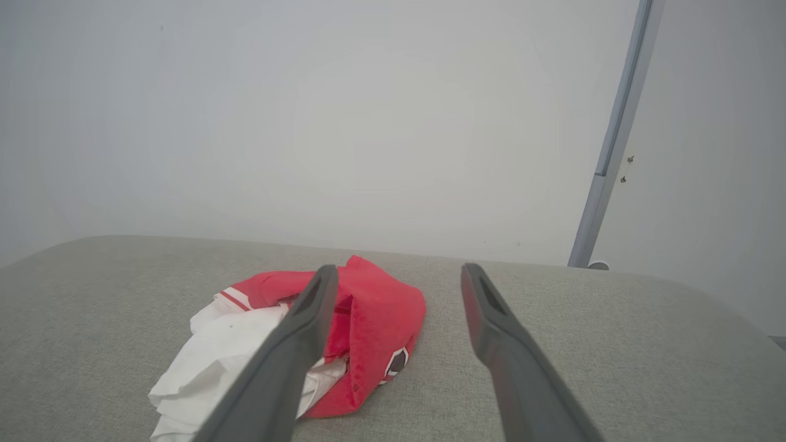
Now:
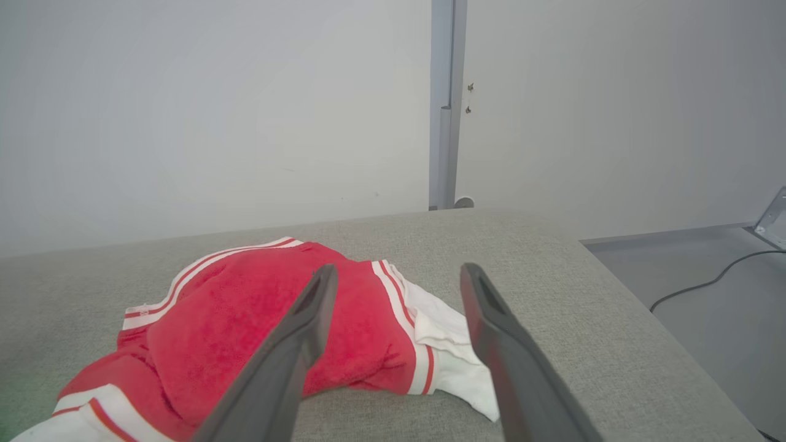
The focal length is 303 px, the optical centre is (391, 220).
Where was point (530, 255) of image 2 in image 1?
[717, 332]
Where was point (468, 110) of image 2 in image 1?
[623, 180]
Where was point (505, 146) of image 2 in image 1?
[656, 220]
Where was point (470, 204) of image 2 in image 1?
[605, 268]
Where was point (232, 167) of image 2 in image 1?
[397, 198]
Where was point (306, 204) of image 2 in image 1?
[448, 241]
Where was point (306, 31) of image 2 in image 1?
[494, 97]
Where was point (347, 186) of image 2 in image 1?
[491, 232]
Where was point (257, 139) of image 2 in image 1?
[425, 179]
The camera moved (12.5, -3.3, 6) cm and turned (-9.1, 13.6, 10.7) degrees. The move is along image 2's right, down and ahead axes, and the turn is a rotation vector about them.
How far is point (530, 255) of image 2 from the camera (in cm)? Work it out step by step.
Match in image 1: (717, 332)
Lens distortion: too large to triangulate
Estimated depth ≈ 33.0 cm
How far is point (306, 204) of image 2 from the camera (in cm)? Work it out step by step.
Match in image 1: (448, 241)
Lens distortion: small
Corrected for the turn = (448, 241) rotated by (9.1, -13.6, -10.7) degrees = (374, 189)
Parallax in x = 374 − 306 = 68 px
Pixels from centre = 374 − 391 = -17 px
Depth = (focal length × move right − pixels from centre × move ahead) ÷ parallax = (303 × 12.5 − (-17) × 6) ÷ 68 = (3787.5 − (-102)) ÷ 68 = 3889.5 ÷ 68 = 57.2 cm
